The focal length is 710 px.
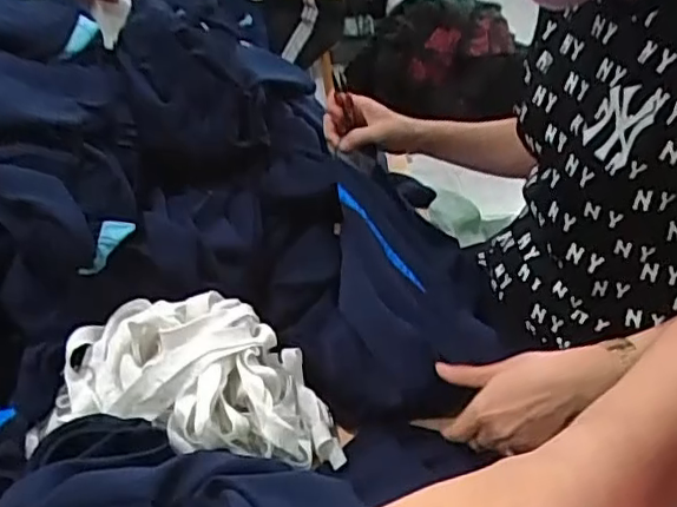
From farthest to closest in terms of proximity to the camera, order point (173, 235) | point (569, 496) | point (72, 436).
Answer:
point (173, 235) → point (72, 436) → point (569, 496)

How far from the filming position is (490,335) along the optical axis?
28.32 inches

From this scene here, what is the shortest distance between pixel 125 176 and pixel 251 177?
158 millimetres

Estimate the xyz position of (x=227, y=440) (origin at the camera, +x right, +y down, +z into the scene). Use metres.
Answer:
(-0.093, 0.156, 0.591)

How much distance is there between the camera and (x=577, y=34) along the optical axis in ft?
2.333

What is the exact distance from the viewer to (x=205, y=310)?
66.2 cm

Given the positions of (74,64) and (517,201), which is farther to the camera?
(517,201)

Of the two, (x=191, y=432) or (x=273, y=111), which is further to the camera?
(x=273, y=111)

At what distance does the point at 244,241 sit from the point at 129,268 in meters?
0.136

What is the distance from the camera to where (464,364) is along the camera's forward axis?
66.5 cm

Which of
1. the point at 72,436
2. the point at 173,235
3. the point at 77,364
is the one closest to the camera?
the point at 72,436

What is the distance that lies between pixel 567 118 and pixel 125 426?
0.510 meters

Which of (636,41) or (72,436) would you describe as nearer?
(72,436)

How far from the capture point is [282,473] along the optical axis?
0.526 m

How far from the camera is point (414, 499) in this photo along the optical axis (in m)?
0.197

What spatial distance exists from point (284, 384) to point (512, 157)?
1.566 ft

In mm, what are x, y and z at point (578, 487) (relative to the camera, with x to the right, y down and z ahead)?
(68, 66, 200)

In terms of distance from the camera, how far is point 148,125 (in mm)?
853

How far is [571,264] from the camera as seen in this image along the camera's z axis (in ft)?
2.402

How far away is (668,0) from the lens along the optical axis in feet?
1.995

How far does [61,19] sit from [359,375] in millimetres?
577

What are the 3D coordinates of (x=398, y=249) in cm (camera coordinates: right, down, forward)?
(7.0, -0.5, 83.3)

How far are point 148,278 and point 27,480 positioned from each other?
0.842 feet
